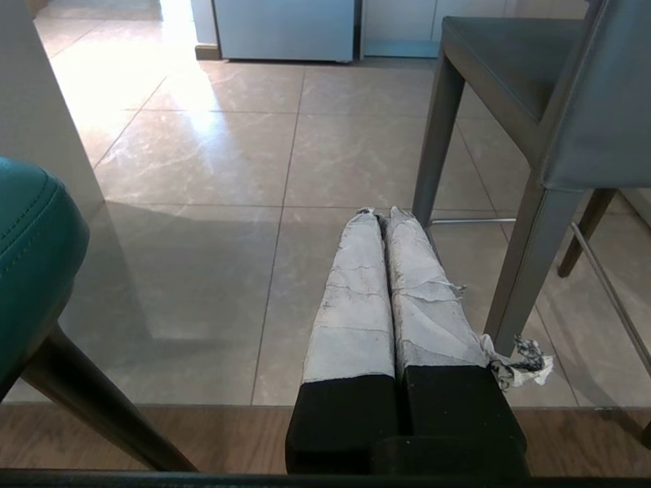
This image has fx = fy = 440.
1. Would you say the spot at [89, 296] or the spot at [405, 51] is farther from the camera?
spot at [405, 51]
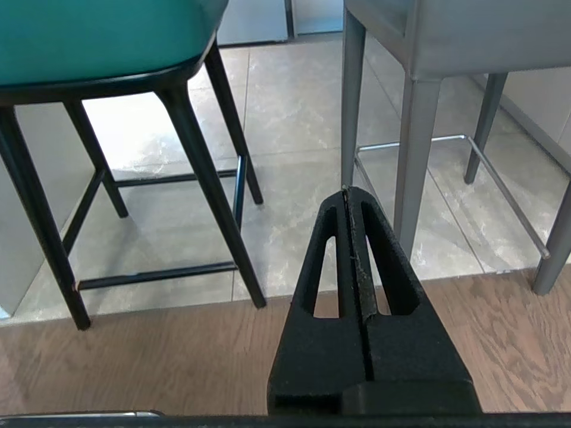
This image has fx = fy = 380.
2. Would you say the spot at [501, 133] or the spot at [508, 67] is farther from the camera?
spot at [501, 133]
